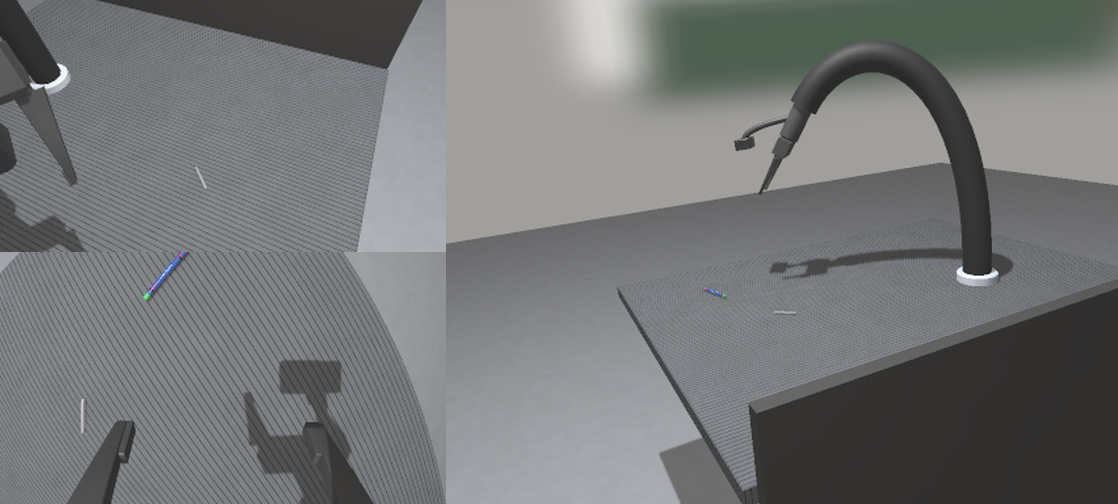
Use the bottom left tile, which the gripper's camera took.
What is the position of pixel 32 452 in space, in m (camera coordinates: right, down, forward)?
(-0.291, 0.116, 0.332)

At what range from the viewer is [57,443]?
0.33 meters

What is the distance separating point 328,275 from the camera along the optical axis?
31.3cm

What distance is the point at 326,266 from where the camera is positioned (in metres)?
0.31

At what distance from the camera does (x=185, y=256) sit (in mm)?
303

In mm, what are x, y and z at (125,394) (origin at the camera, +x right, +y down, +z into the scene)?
(-122, 21, 325)

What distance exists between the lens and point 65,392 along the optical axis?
1.060ft

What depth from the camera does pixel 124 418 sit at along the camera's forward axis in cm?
32.8

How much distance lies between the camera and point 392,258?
943 mm

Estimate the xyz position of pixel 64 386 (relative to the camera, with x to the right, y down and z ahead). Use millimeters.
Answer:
(-214, 13, 322)

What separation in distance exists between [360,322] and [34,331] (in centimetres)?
44.6

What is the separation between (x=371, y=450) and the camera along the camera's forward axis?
34.0cm

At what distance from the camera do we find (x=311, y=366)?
0.33 meters
